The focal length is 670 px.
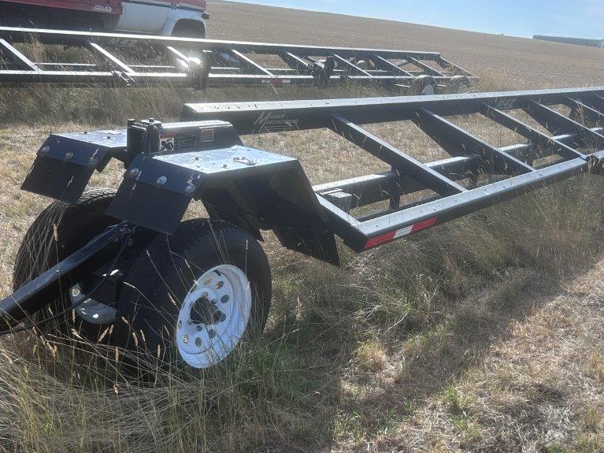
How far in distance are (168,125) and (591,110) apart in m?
6.53

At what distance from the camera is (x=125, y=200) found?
2.58m

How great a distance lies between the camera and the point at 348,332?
11.9ft

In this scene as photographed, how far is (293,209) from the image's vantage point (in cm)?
322

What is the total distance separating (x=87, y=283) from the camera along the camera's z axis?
3.00 m

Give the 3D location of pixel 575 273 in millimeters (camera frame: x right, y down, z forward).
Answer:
(1953, 339, 4753)

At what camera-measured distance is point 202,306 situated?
284 cm

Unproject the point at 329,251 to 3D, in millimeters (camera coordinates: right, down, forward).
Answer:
(139, 128, 3357)

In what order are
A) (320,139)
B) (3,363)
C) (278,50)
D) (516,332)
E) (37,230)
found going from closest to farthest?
1. (3,363)
2. (37,230)
3. (516,332)
4. (320,139)
5. (278,50)

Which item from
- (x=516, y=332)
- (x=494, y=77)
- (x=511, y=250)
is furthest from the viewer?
(x=494, y=77)

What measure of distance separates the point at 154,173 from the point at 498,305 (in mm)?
2443

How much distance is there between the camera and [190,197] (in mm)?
2467

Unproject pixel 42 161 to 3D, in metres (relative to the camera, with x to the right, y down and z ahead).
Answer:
(-1.12, -0.28, 2.95)

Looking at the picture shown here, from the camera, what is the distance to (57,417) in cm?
237

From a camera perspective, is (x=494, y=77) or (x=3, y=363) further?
(x=494, y=77)

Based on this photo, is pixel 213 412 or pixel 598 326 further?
pixel 598 326

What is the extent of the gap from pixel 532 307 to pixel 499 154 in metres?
1.45

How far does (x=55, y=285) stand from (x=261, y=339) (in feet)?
3.14

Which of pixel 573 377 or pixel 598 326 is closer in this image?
pixel 573 377

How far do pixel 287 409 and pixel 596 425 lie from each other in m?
1.37

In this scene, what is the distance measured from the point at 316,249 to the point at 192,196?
1.10m

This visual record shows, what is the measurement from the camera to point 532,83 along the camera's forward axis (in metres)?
21.9

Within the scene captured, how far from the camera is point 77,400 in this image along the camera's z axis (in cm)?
253
